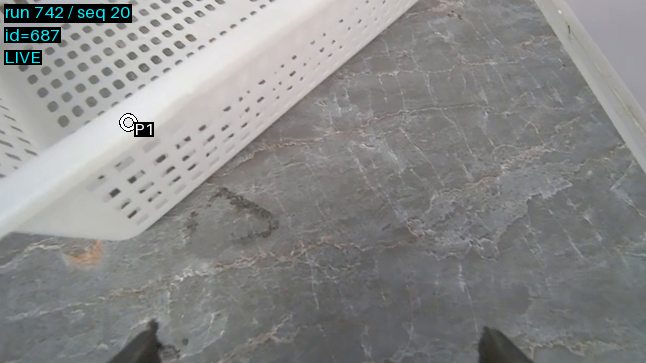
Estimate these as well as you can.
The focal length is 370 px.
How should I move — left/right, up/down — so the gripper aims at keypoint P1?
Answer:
left by 0.055 meters, up by 0.046 meters
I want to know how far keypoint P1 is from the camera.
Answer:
roughly 0.108 meters
